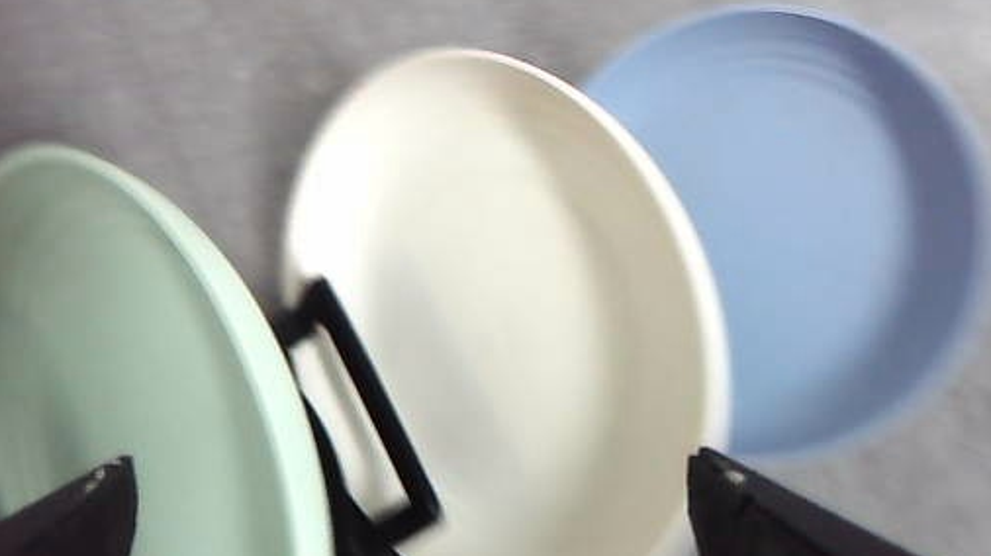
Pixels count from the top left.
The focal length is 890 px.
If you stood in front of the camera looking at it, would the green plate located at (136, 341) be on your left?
no
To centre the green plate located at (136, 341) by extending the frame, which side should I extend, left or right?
left
